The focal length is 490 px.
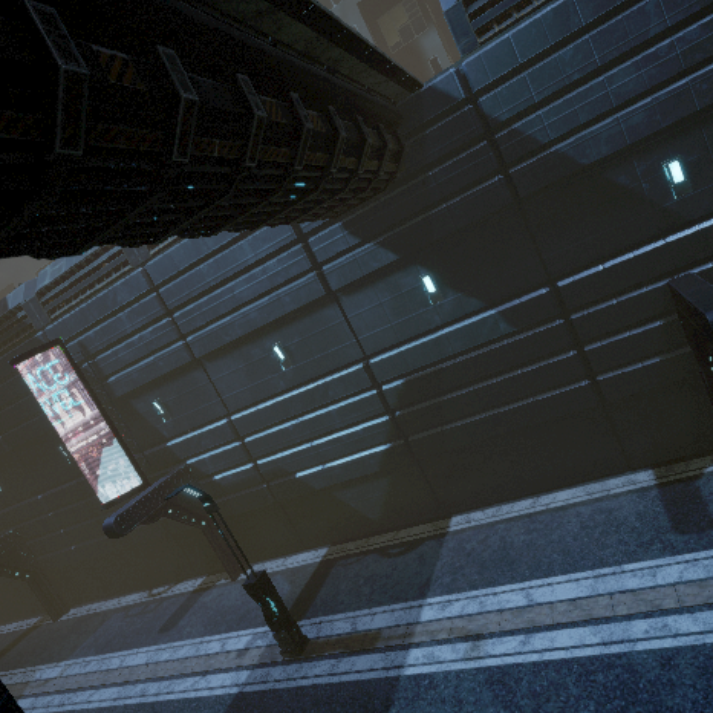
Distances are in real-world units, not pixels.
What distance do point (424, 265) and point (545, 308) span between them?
11.7ft

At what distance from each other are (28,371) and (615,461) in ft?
71.3

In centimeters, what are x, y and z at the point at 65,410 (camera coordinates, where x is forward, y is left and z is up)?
(2127, 1178, -221)

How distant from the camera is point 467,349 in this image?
14.0 meters

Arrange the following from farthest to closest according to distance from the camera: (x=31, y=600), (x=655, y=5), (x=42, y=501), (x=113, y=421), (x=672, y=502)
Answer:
(x=31, y=600)
(x=42, y=501)
(x=113, y=421)
(x=672, y=502)
(x=655, y=5)

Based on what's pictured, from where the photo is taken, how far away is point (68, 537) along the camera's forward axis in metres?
24.3

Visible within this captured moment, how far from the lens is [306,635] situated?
45.1ft

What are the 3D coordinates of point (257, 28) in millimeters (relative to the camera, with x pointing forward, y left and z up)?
(7175, 1391, 4741)

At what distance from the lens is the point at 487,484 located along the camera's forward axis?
15.3 meters

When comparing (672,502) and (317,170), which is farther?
(672,502)

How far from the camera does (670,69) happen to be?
10.1 metres

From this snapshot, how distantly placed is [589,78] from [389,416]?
419 inches

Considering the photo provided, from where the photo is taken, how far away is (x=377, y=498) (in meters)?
17.1

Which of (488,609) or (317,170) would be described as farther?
(488,609)

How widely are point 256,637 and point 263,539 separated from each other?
4635mm

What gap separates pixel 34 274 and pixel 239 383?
30.9 meters

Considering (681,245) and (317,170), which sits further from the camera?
(681,245)

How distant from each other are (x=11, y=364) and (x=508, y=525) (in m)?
18.7

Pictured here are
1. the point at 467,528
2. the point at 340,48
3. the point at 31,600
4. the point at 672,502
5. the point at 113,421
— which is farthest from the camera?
the point at 31,600

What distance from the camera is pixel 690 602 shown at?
8.89 metres

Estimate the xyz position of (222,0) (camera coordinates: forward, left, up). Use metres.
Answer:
(6.29, 1.65, 4.48)

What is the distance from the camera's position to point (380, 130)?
428 inches

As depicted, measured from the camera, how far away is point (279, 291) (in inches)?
620
